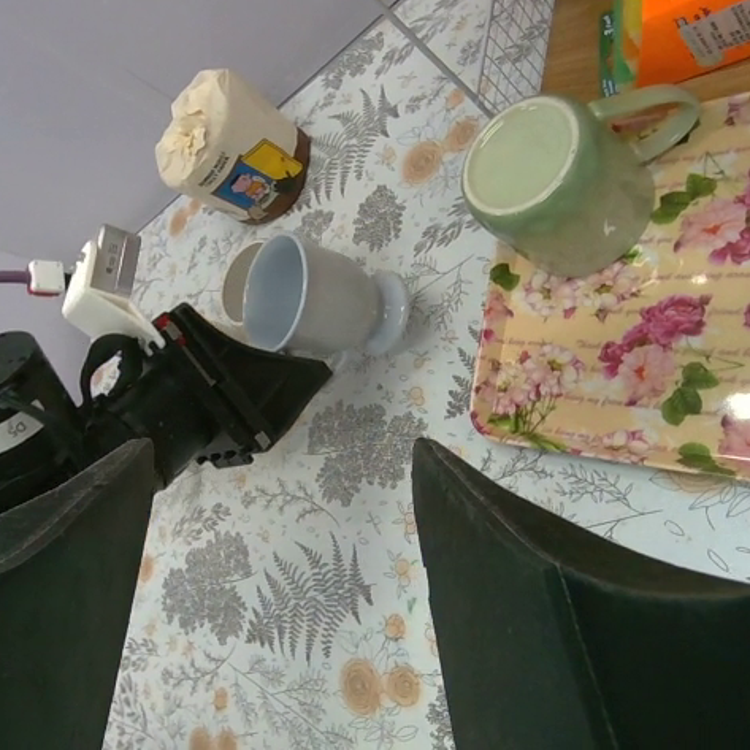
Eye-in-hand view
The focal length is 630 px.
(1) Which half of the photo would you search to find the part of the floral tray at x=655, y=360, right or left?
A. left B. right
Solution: B.
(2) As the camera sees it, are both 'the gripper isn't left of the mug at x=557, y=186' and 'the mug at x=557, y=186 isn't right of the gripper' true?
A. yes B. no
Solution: B.
